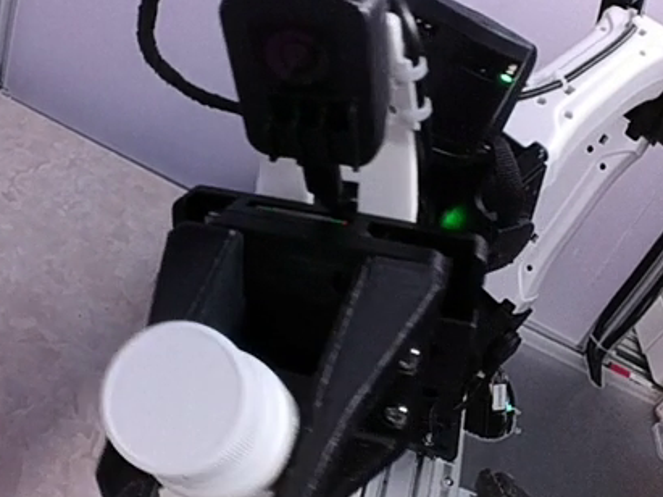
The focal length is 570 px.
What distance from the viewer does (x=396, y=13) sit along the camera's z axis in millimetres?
127

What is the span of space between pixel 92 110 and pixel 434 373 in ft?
2.541

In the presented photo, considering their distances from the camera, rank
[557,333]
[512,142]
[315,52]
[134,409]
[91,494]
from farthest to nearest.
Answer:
1. [557,333]
2. [91,494]
3. [512,142]
4. [315,52]
5. [134,409]

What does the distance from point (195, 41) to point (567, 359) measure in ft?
2.187

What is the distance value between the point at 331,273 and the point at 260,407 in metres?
0.062

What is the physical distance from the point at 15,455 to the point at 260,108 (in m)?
0.365

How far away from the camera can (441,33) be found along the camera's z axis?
202 mm

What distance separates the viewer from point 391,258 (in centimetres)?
14.9

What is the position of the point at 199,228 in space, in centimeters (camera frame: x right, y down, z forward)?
(-3.8, -0.6, 15.9)

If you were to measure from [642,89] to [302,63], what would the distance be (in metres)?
0.313

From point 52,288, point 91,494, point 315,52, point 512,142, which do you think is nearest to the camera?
point 315,52

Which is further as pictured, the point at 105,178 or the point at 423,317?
the point at 105,178

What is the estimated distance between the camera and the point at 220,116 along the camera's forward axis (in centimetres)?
74.8

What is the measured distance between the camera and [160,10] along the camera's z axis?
0.689 m

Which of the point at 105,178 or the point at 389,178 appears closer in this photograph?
the point at 389,178

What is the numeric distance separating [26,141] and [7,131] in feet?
0.114

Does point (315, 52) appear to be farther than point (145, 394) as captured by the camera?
Yes

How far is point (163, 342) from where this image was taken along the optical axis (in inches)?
3.90

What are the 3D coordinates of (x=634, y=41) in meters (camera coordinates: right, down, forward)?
(0.206, -0.137, 0.330)

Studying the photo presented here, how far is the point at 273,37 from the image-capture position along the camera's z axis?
11.6 centimetres

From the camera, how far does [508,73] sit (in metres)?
0.205

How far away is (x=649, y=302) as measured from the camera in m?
0.691

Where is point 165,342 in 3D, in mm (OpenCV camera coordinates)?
(-30, 17, 99)
